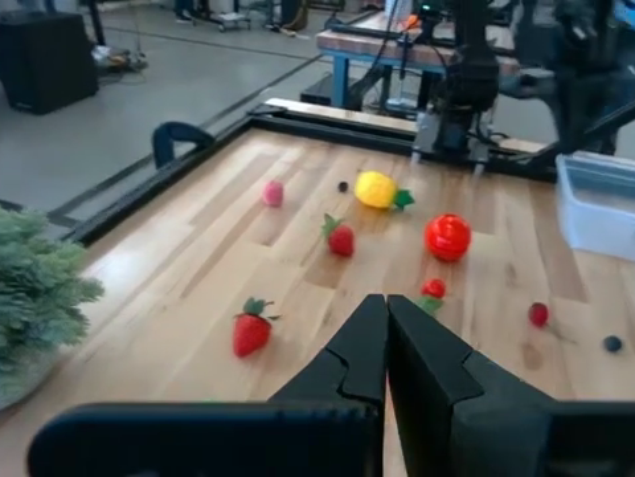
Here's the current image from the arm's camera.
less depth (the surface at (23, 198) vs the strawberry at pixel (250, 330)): strawberry at pixel (250, 330)
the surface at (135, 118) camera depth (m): 3.21
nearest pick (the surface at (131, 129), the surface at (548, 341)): surface at (548, 341)
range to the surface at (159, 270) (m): 0.46
